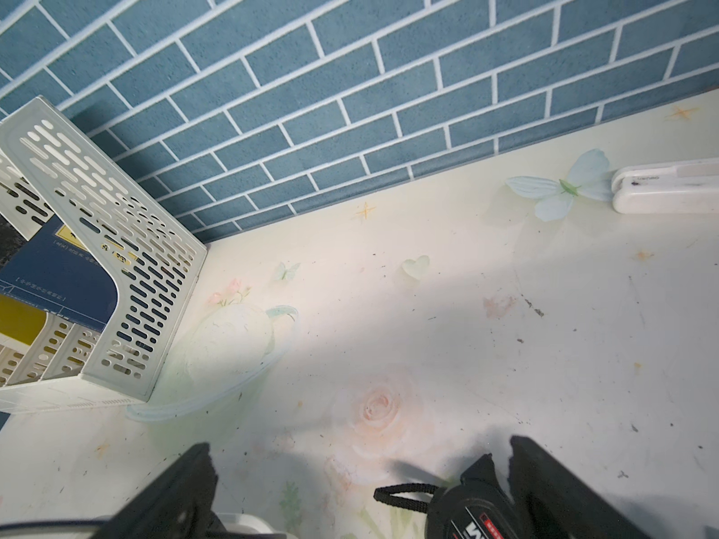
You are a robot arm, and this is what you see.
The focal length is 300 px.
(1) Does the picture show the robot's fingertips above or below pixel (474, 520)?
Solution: above
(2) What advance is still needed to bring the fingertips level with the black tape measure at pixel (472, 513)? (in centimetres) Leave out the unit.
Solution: 4.9
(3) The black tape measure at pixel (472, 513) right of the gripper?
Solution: yes
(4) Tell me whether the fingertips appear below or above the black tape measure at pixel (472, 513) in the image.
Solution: above
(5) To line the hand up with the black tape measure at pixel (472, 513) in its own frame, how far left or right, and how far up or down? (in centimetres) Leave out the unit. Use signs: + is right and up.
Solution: (7.5, -12.3)
